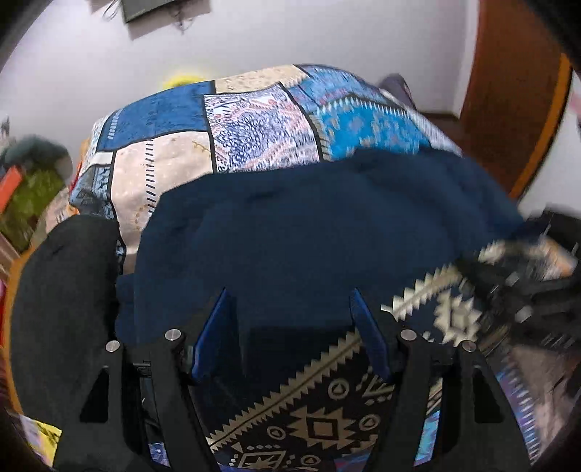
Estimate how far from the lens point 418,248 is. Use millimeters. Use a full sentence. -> From the lens, point 418,248 is about 115 mm away.
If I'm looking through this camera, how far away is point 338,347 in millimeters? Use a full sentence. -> Point 338,347 lies at roughly 99 mm from the camera.
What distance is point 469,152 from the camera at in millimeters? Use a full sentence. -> Point 469,152 has a depth from the camera of 1196 mm.
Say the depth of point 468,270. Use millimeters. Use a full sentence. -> The camera is separated from point 468,270 by 116 mm.
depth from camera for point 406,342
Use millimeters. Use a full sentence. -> Point 406,342 has a depth from the camera of 64 mm.
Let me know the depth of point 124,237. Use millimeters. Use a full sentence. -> Looking through the camera, point 124,237 is about 255 mm away.
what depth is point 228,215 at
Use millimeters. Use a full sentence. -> Relative to the camera, point 228,215 sits at a depth of 138 mm.
